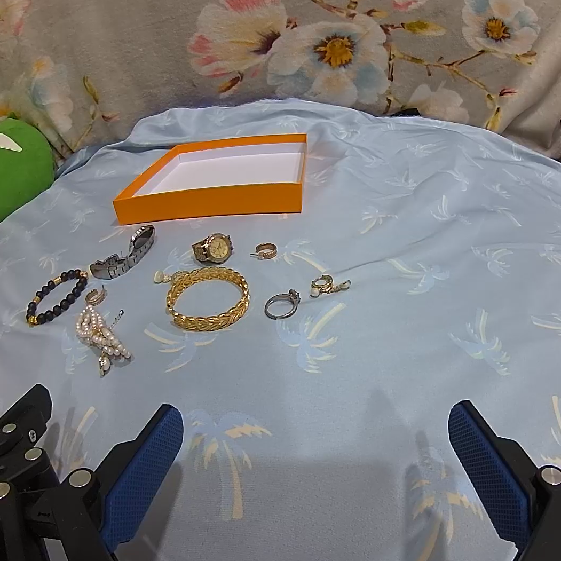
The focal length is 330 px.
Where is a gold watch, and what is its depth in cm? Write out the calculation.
Location: (214, 247)
Edges: (193, 255), (232, 244)
Size in the image = √((232 - 193)² + (255 - 244)²) = 41 px
Actual size ≈ 3.2 cm
Distance from the camera = focal length × actual size / size in the image = 330 × 3.2 / 41 = 25.8 cm
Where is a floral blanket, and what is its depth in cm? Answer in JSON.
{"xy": [340, 36], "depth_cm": 41.3}
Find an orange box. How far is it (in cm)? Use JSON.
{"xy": [207, 205], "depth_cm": 30.5}
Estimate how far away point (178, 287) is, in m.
0.227
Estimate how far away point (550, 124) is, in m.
0.465
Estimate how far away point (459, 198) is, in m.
0.347
